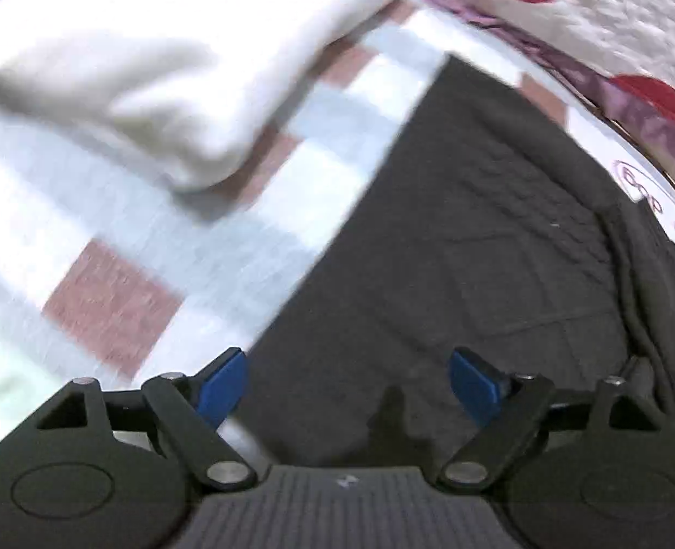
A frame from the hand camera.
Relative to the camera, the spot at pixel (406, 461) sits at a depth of 8 in.
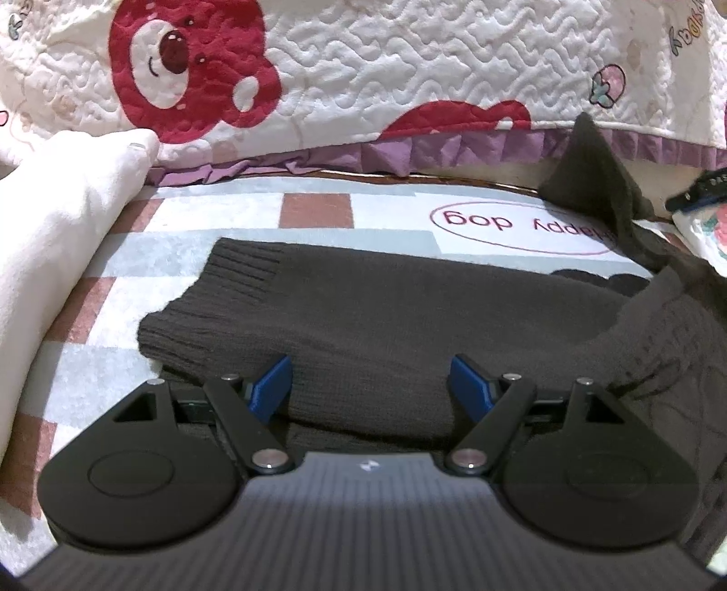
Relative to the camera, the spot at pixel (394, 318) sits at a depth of 7 in.
